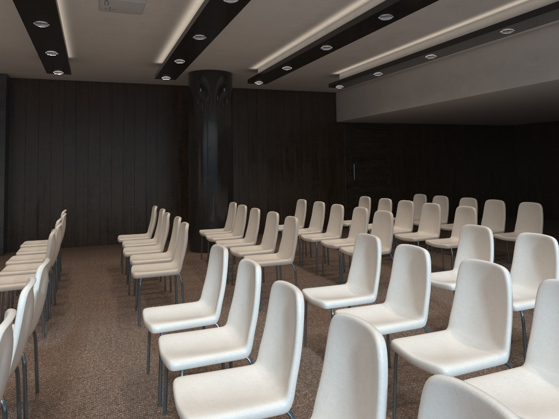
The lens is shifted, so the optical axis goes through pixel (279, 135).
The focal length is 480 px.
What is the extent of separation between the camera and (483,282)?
2.72 meters

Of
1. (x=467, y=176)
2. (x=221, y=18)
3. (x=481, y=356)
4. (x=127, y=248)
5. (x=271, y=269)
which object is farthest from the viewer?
(x=467, y=176)

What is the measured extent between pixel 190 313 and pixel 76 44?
4.59 metres

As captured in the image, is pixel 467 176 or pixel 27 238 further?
pixel 467 176

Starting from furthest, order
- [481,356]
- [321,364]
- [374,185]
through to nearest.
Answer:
[374,185], [321,364], [481,356]

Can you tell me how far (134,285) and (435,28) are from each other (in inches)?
188

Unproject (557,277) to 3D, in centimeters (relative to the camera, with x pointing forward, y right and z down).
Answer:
(349, 203, 103)

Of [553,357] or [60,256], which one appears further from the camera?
[60,256]

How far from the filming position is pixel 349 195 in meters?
11.1

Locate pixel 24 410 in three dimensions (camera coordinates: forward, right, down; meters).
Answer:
(2.66, -1.42, 1.53)

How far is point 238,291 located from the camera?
116 inches

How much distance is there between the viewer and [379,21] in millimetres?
4896

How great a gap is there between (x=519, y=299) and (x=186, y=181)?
732 cm

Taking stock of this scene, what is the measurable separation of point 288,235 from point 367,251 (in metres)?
1.62

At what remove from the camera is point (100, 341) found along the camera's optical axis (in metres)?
4.04

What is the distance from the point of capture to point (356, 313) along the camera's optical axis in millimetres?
3193

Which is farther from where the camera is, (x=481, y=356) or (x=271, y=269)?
(x=271, y=269)

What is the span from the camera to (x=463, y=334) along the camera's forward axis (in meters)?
2.74

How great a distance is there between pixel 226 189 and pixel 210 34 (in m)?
3.69

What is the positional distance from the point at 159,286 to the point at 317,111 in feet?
20.0

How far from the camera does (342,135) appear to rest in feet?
36.7

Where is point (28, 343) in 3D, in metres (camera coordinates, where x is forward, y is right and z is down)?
(4.02, -2.11, 1.75)

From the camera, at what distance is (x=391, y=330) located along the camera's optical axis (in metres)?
2.91
